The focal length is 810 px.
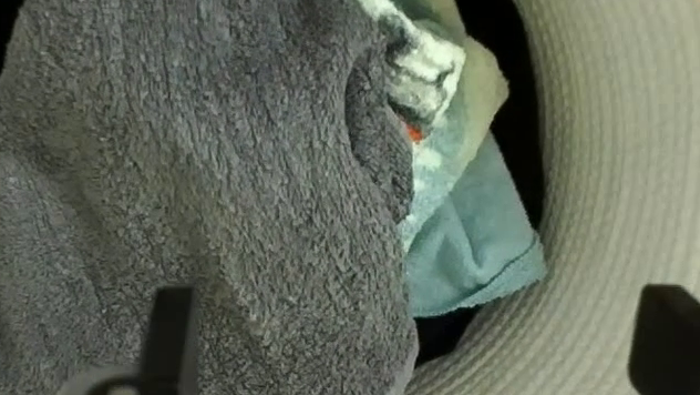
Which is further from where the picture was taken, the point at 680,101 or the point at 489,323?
the point at 489,323

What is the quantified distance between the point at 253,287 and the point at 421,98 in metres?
0.110

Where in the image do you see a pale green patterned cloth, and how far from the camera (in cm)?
(441, 74), 35.7 cm

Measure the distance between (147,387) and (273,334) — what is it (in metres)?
0.224

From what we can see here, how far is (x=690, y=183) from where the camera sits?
0.372 m

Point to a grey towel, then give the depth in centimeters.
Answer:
(197, 140), 30.5 centimeters

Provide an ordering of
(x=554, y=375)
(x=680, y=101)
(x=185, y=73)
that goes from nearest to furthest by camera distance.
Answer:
(x=185, y=73)
(x=680, y=101)
(x=554, y=375)

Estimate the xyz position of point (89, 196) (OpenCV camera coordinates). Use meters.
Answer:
(-0.110, 0.000, 0.335)

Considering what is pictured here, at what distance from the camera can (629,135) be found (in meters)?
0.409

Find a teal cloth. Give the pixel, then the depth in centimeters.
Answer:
[475, 250], 44.6 centimeters

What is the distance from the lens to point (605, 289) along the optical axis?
1.377 feet

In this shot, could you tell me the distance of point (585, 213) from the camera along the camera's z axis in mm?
445

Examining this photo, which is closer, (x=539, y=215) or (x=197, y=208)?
(x=197, y=208)

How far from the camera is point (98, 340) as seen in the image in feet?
1.148

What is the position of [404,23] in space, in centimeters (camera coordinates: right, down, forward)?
(2.2, -7.2, 34.6)

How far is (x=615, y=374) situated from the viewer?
15.52 inches

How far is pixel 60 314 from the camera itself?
1.137ft

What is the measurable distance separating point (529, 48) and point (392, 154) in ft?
0.512

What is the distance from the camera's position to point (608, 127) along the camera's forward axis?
422 mm

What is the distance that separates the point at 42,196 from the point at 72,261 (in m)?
0.031
